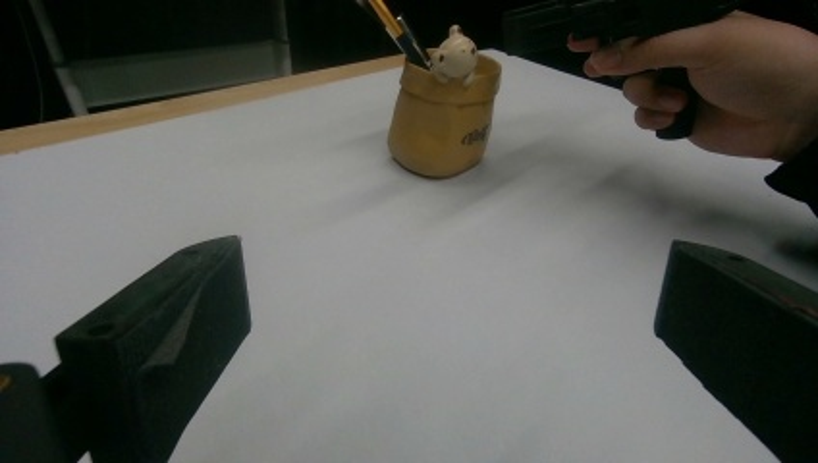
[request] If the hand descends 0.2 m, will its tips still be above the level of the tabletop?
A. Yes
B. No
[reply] B
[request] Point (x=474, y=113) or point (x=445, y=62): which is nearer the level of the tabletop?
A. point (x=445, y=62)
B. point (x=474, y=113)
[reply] B
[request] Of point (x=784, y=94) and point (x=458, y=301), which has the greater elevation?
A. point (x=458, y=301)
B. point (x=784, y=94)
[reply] B
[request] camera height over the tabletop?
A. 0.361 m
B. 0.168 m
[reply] B
